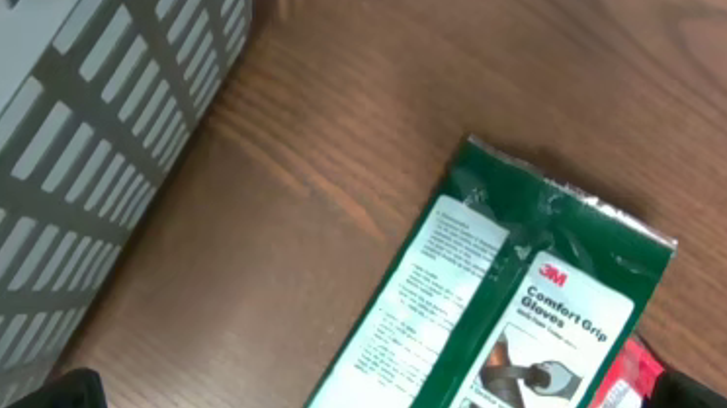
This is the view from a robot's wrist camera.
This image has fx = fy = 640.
Q1. Which object has the greater depth, pixel column 32, row 38 or pixel column 274, row 258?
A1. Pixel column 274, row 258.

Q2. Tell me how far into the scene pixel column 360, row 207 sits, measured from the camera. Use cm.
A2. 41.2 cm.

Q3. distance from camera to pixel column 640, row 336 (cm)?
A3. 40.9 cm.

Q4. How far apart are pixel column 360, row 207 and pixel column 640, row 336 in real space, point to point (cm)?
A4. 19.9 cm.

Q5. How far into the scene is pixel column 528, row 209, counting from the camera (cm)?
A5. 38.2 cm.

Q6. How much distance separates the camera from pixel column 384, row 399 (cm)?
A6. 37.0 cm.

Q7. How far is pixel column 391, row 407 from me, looking through this camera (cm)?
A7. 36.7 cm.

